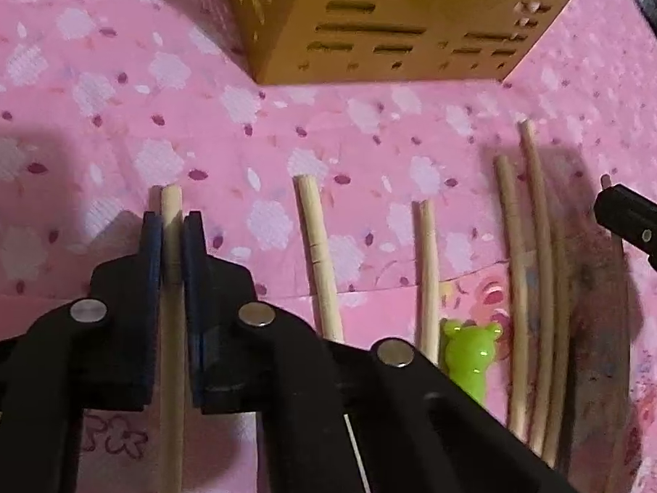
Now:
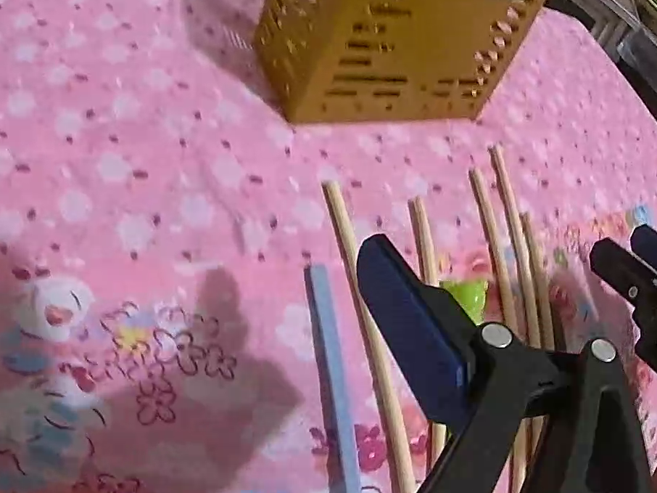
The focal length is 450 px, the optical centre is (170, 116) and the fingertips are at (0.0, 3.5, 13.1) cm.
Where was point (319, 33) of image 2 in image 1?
out of view
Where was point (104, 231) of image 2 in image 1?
out of view
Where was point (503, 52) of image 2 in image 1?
[549, 4]
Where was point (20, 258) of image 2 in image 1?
out of view
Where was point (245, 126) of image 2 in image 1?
[190, 92]
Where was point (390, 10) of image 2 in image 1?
out of view
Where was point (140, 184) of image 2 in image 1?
[34, 183]
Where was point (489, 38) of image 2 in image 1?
out of view
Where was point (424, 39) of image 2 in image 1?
out of view
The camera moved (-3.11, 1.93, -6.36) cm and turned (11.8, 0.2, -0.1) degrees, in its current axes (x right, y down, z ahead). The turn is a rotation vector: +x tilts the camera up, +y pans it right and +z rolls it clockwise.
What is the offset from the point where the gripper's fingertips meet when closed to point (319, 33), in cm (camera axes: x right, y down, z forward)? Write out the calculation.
Match in image 1: out of view, so can't triangulate
Depth by eye ~ 20.0 cm
Right of the camera ~ 7.0 cm
Down from the camera ~ -3.9 cm
Offset = (right, down, depth) - fingertips = (7.0, -3.9, 20.0) - (0.0, 3.5, 13.1) = (7.0, -7.4, 6.9) cm
Is that point where the fingertips would close? no
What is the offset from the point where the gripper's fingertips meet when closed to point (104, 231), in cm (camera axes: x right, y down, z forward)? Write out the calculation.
Match in image 1: out of view, so can't triangulate
Depth by eye ~ 17.7 cm
Right of the camera ~ -2.7 cm
Down from the camera ~ 4.7 cm
Offset = (right, down, depth) - fingertips = (-2.7, 4.7, 17.7) - (0.0, 3.5, 13.1) = (-2.7, 1.2, 4.6) cm
Is that point where the fingertips would close? no
